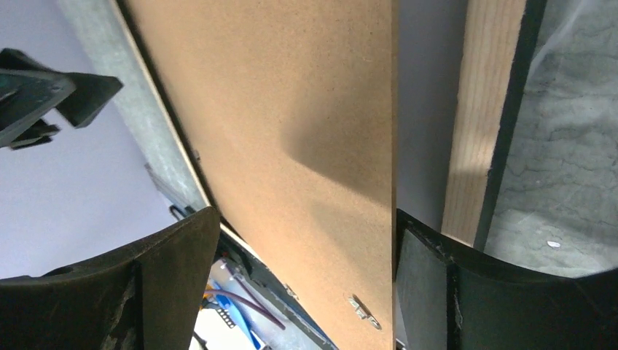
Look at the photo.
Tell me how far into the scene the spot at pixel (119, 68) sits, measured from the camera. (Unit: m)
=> About 0.466 meters.
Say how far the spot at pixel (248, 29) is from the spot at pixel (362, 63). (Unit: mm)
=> About 73 millimeters.
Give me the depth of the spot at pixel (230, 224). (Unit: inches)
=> About 17.1 inches.
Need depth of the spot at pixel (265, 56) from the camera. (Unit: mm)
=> About 143 millimeters.
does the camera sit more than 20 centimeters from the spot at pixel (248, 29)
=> No.
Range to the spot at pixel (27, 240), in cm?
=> About 60.8 centimeters.
